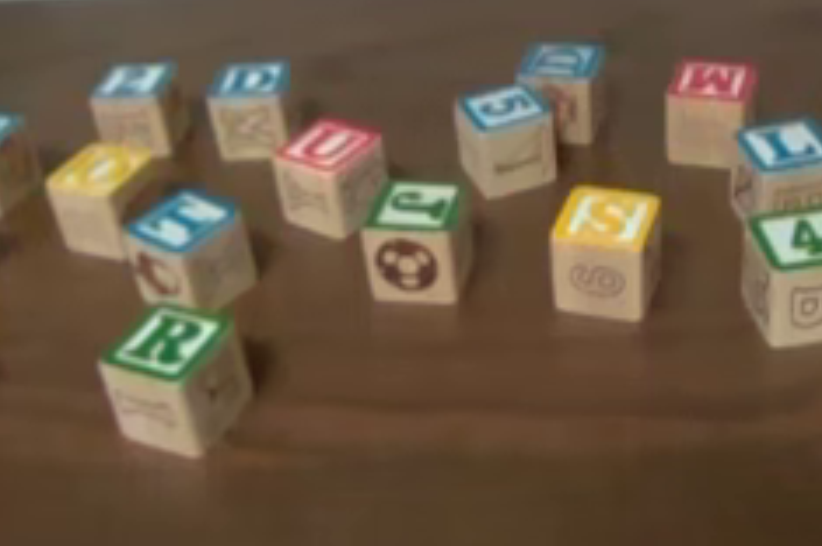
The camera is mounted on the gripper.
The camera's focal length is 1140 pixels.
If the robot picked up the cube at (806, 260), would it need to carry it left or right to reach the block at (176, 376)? Left
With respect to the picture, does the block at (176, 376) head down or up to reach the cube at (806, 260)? Up
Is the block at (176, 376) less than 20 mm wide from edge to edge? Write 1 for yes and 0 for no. 0
